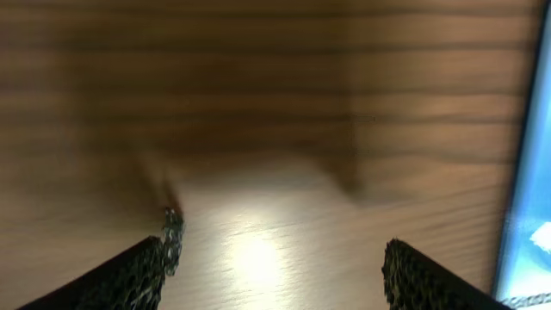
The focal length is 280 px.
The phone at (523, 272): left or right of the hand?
Right
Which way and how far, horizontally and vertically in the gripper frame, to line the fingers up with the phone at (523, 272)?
12.9 cm to the right, 4.7 cm down
